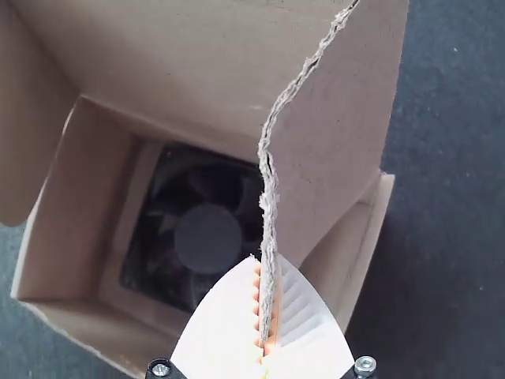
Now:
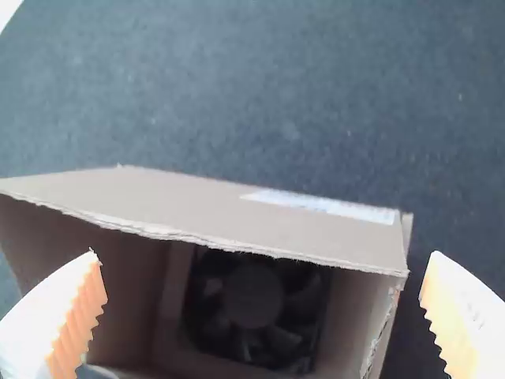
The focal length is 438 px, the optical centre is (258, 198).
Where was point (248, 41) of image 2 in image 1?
out of view
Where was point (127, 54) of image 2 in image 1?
out of view
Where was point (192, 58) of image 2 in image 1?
out of view
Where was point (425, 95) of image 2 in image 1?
[423, 29]
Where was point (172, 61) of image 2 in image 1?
out of view
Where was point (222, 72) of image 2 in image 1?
out of view
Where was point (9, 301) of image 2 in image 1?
out of view
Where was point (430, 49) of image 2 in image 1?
out of view
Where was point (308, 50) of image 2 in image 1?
out of view
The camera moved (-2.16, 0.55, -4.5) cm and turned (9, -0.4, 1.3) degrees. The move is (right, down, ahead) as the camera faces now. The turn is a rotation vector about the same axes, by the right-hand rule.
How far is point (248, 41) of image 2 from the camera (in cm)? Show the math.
Same point in image 1: out of view, so can't triangulate
Estimated depth ≈ 38.7 cm
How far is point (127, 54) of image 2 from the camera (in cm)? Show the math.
Same point in image 1: out of view, so can't triangulate
Estimated depth ≈ 41.7 cm
